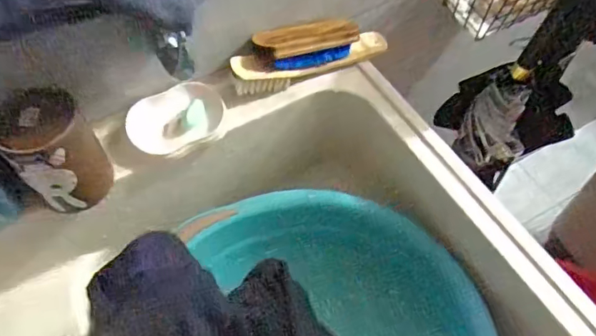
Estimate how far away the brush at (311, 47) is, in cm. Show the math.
Opposite edges: (254, 54), (359, 35)
Physical size across the view ≈ 13.1 cm
Size in pixels = √((359 − 254)² + (54 − 35)²) = 107 px
Focal length ≈ 510 px
Depth = focal length × physical size ÷ size in pixels = 510 × 13.1 ÷ 107 = 62.4 cm
